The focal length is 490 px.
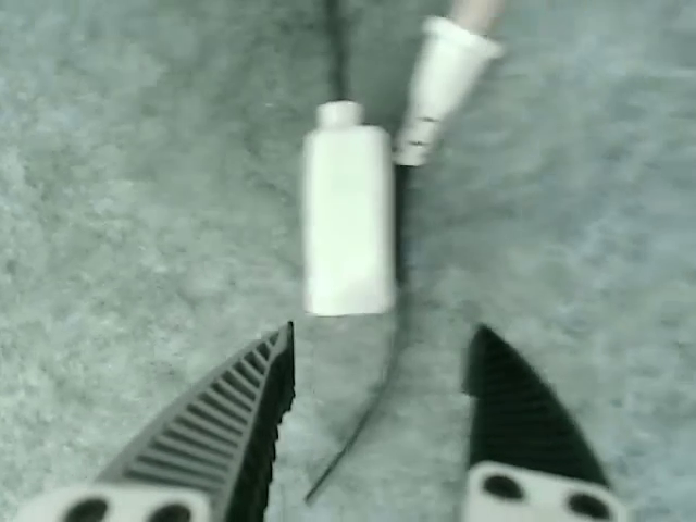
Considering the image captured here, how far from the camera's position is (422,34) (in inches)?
5.61

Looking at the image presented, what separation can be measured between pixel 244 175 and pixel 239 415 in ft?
0.281

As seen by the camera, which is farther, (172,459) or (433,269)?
(433,269)

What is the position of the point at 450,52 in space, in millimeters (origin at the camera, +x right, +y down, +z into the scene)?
(28, -55, 131)

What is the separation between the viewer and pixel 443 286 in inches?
6.42

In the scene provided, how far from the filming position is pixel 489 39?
141 millimetres

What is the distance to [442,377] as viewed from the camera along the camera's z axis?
0.172 meters

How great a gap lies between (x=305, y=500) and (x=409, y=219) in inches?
4.49

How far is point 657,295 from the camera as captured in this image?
16.2cm

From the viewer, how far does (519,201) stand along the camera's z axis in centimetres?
15.5

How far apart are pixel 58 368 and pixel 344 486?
11.2cm

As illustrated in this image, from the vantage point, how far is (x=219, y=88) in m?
0.148

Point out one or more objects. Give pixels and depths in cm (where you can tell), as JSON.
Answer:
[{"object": "loose tapered white two-prong plug", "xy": [439, 81], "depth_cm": 13.4}, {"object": "black cord", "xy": [400, 239]}]

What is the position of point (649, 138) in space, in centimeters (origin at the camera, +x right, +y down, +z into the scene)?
(9.1, -3.7, 14.9)

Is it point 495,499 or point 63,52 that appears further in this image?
point 63,52

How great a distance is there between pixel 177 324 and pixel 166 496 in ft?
0.337

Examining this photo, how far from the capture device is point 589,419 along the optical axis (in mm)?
175

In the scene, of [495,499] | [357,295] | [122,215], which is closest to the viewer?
[495,499]
